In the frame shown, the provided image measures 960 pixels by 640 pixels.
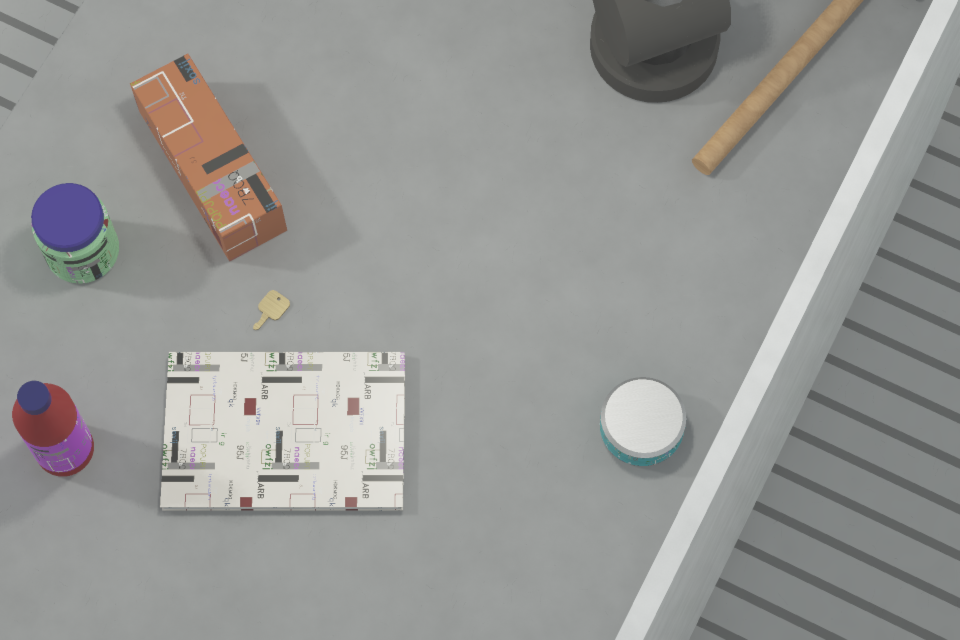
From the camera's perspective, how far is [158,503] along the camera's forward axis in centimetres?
220.5

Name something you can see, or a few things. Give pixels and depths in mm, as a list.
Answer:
- bottle (52,428): 2105 mm
- key (272,307): 2277 mm

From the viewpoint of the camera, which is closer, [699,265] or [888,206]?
[699,265]

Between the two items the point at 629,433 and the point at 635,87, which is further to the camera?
the point at 635,87

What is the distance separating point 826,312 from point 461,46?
48.4 cm

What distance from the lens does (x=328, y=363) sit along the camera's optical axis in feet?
7.363

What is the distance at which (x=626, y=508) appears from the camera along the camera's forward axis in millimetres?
2199

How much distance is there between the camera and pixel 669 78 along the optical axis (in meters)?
2.332

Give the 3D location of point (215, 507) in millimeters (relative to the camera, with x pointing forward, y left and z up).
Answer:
(2197, 263, -186)

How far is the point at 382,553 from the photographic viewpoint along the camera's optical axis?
86.00 inches

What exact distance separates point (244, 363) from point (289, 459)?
0.372 feet

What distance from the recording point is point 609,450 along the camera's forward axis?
2215 millimetres

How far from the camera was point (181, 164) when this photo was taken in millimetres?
2267

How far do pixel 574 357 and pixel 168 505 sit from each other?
1.428 ft

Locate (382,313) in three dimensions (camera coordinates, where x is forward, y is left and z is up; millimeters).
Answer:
(2277, 100, 7)

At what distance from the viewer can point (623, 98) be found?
2.363 metres

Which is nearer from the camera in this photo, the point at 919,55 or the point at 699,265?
the point at 919,55

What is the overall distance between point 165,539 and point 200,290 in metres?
0.267
